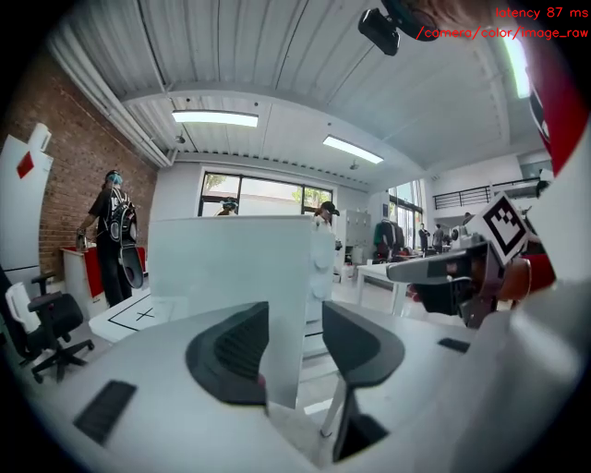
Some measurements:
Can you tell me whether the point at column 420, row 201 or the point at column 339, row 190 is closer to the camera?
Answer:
point at column 339, row 190
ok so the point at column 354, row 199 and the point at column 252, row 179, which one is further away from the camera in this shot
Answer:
point at column 354, row 199
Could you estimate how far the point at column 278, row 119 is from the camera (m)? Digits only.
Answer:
1.78
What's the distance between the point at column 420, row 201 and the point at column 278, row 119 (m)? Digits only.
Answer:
6.99
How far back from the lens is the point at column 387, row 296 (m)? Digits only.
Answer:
2.38
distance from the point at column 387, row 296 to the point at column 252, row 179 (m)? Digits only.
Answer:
3.99
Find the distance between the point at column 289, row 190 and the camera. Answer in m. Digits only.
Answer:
3.52
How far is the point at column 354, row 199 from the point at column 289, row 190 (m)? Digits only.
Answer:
1.97
